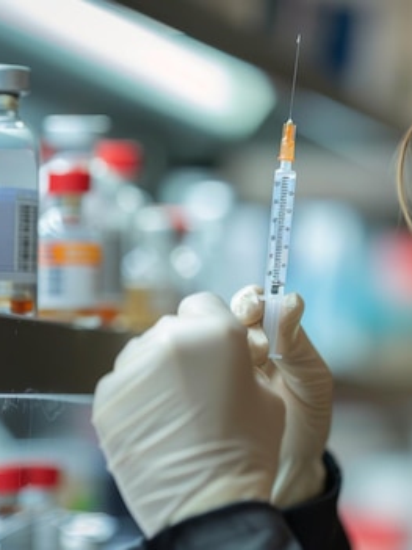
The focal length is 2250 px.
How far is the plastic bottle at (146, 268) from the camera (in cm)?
163.7
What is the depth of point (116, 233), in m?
1.555
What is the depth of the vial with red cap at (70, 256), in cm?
138.8
